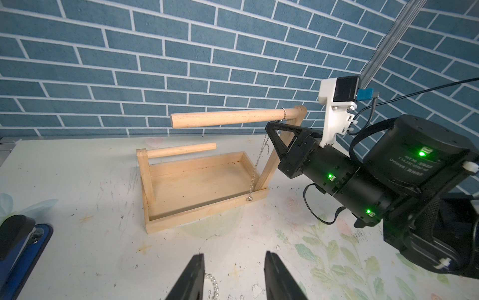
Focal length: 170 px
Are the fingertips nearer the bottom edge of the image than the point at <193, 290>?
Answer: no
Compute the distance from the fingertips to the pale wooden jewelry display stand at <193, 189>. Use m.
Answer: 0.357 metres
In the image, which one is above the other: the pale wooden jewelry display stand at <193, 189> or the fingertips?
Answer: the pale wooden jewelry display stand at <193, 189>
